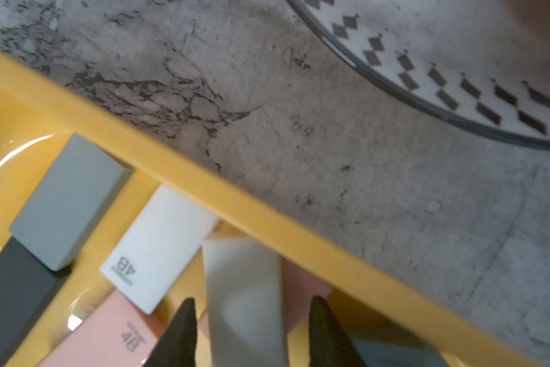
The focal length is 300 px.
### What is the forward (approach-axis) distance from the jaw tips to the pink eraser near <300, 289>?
about 1.0 centimetres

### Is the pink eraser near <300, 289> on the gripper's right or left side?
right

